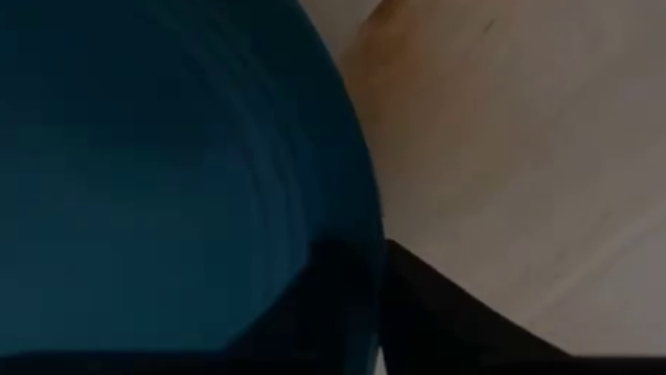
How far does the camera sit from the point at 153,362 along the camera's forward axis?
1.36 inches

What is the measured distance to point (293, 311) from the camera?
6.9 cm

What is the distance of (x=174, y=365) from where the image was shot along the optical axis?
34mm

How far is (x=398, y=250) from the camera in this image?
0.095 metres

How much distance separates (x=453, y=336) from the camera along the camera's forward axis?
62mm

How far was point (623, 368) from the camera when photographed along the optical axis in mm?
35

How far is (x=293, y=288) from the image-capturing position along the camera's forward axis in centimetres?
7.7

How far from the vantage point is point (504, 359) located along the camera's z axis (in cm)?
5.5
